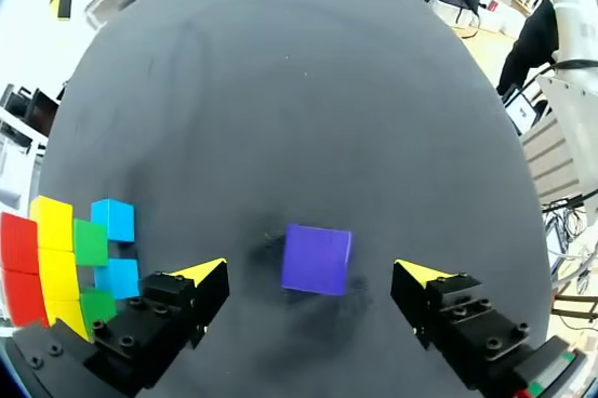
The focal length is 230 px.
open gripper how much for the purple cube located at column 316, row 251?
Roughly 3.0cm.
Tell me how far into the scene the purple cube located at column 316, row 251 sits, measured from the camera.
The depth is 10.0cm.
